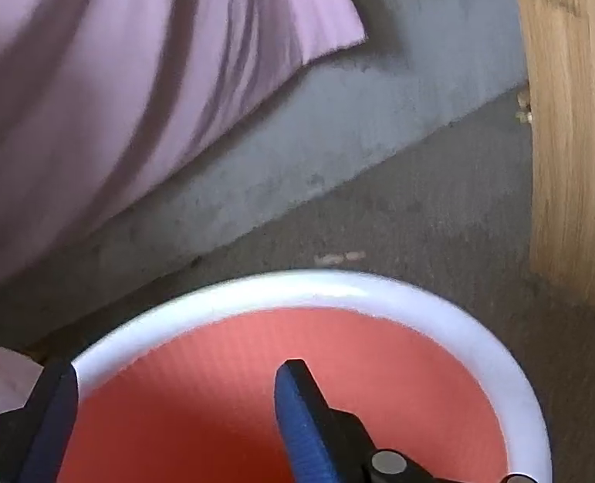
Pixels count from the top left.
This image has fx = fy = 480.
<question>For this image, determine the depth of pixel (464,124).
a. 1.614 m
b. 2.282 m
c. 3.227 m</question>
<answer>a</answer>
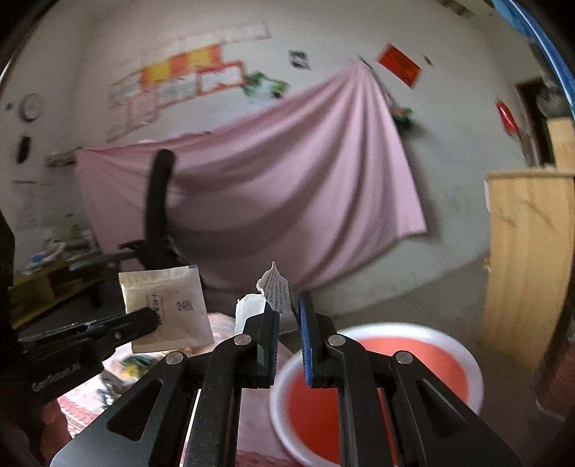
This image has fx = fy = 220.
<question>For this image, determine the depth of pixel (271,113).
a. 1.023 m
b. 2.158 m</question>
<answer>a</answer>
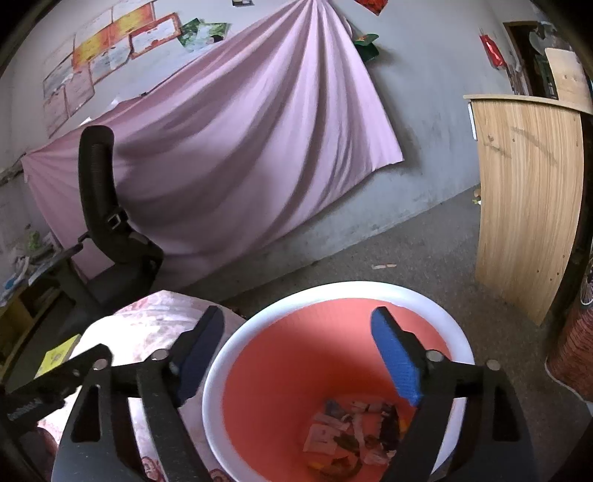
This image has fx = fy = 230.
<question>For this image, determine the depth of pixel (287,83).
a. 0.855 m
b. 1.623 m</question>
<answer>a</answer>
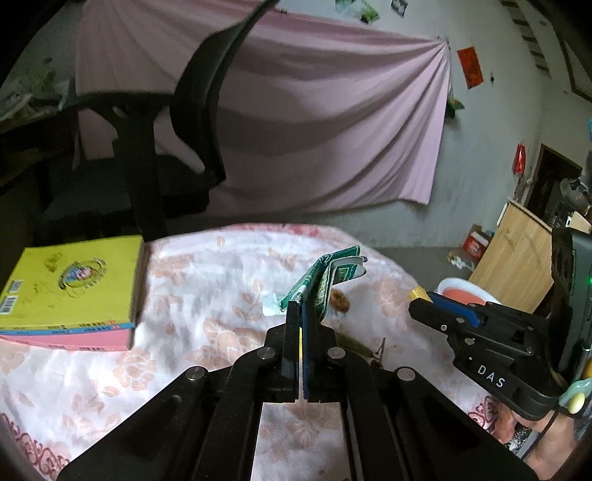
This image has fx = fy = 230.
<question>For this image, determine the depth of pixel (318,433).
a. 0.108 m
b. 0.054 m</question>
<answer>a</answer>
